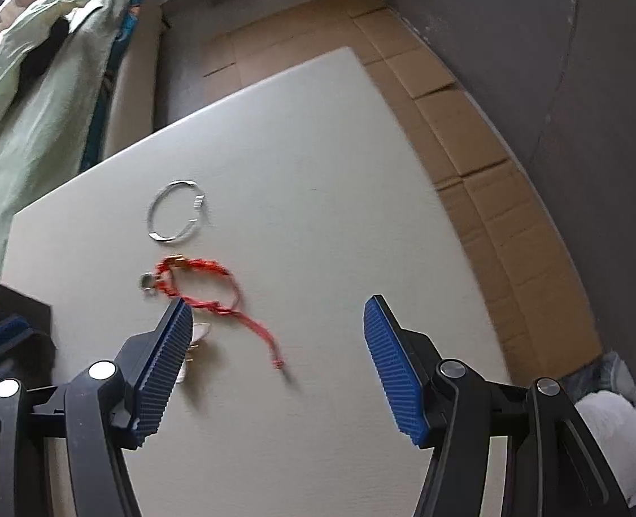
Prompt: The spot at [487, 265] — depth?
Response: Approximately 23.9 in.

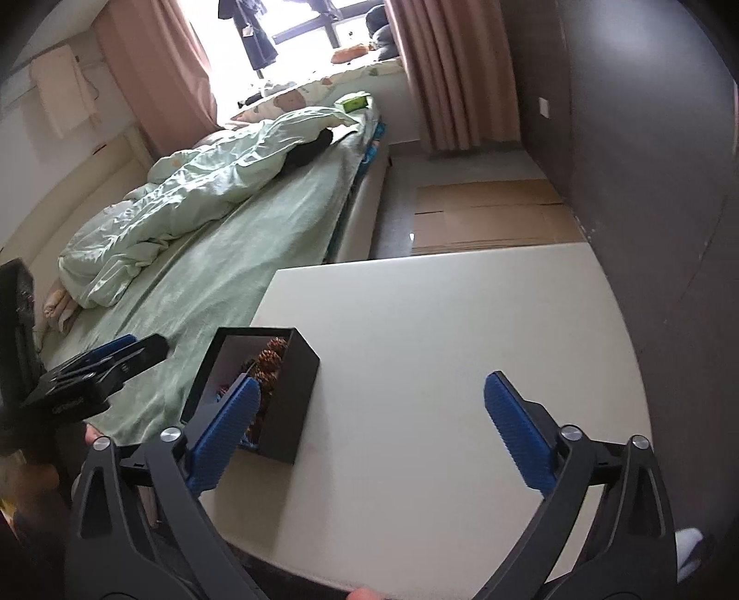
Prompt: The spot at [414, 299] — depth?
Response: Approximately 12.2 in.

